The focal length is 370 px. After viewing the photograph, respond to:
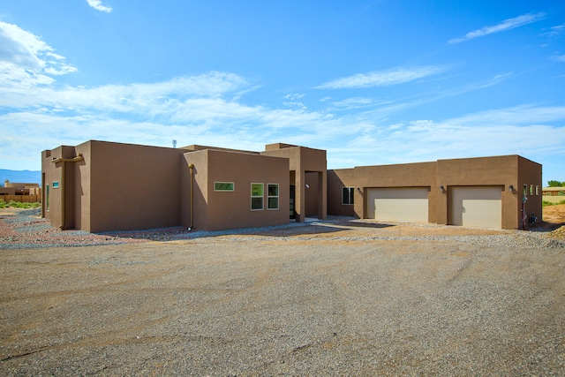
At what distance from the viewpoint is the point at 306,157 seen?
19578 millimetres

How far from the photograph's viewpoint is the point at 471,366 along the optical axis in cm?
346

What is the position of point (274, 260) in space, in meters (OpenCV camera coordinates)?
(-0.18, 1.67, 8.77)

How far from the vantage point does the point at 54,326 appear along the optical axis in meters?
4.41

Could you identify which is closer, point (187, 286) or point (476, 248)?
point (187, 286)

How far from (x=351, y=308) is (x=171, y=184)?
496 inches

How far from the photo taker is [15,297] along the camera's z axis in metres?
5.55

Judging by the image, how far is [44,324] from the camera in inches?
175

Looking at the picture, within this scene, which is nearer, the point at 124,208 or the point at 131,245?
the point at 131,245

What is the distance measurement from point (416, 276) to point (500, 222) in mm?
12522

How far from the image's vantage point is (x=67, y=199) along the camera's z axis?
1548 cm

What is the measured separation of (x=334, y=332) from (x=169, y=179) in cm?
1321

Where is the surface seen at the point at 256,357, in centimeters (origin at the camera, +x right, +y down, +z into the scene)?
(-25, 164, 364)

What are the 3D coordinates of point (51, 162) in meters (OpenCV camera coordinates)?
(-10.19, -1.17, 16.52)

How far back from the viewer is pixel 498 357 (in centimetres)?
367

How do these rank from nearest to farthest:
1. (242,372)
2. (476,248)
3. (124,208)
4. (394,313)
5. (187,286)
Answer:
(242,372) < (394,313) < (187,286) < (476,248) < (124,208)

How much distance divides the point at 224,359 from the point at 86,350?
4.71 feet

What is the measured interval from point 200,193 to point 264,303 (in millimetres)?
10111

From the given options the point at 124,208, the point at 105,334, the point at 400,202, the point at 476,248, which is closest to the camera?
the point at 105,334

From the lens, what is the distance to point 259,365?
3484 millimetres

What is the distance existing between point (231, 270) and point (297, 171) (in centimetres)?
1210

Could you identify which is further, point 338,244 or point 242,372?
point 338,244

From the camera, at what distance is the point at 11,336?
13.4 feet
